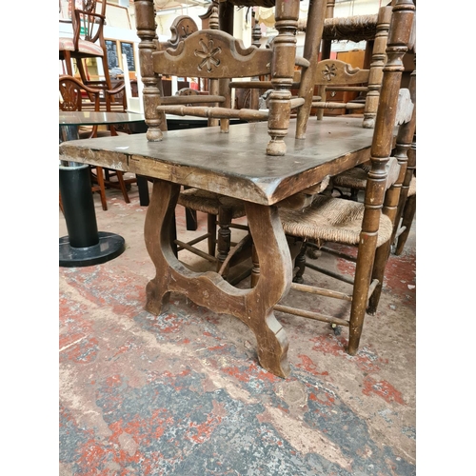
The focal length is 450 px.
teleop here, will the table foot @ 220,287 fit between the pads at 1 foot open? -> No
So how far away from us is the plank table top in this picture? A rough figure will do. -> From the viewpoint of this photo, the plank table top is 5 feet away.
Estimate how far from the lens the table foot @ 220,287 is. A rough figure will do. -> The estimated depth of the table foot @ 220,287 from the camera is 6 feet.
